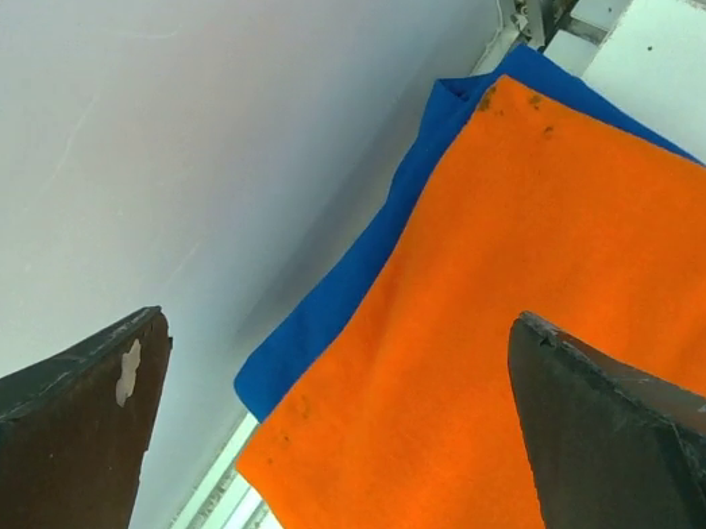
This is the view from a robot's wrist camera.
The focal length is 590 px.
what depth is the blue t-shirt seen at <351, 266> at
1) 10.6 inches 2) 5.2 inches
1
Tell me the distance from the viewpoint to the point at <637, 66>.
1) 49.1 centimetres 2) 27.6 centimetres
2
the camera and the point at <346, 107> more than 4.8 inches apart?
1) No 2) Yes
2
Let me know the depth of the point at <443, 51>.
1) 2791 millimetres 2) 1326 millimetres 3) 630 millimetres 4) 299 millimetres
4
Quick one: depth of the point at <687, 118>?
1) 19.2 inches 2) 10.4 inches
2
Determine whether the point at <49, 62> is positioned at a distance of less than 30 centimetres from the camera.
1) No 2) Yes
2
